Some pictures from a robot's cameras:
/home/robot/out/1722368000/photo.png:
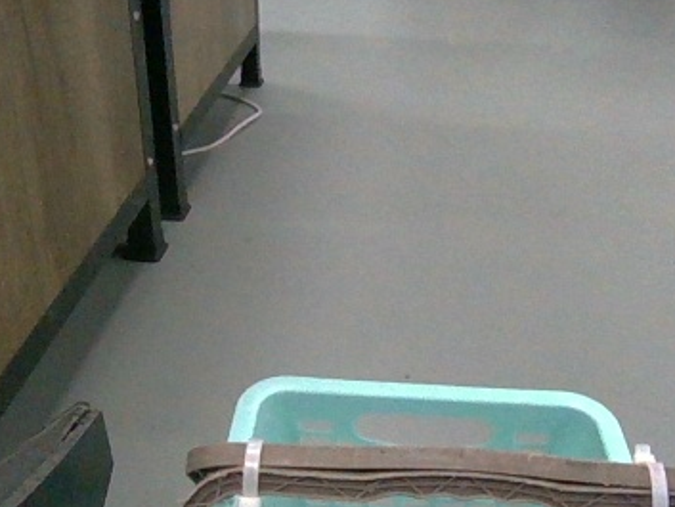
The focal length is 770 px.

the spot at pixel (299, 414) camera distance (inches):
24.0
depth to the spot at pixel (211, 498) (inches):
14.3
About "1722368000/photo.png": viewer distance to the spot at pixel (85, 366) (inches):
34.6
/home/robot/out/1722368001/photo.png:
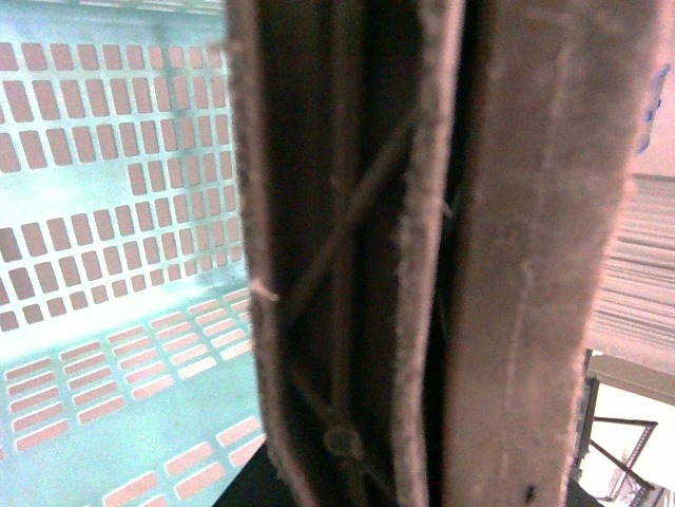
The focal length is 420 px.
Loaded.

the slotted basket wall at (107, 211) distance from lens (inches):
10.9
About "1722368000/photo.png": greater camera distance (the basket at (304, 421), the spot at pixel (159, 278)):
spot at pixel (159, 278)
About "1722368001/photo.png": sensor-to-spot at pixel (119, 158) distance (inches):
10.7
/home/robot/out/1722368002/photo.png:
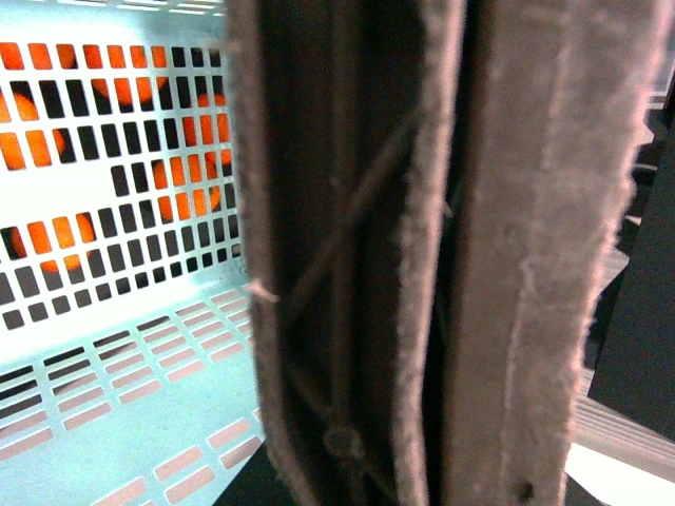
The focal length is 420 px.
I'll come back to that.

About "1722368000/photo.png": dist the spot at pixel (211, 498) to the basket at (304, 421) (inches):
10.0
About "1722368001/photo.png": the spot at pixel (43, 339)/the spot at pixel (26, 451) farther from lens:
spot at pixel (43, 339)
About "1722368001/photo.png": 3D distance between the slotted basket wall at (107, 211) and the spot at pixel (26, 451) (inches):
5.7
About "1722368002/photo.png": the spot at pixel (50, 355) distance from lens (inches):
10.9
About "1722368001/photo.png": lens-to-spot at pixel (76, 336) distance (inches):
11.4
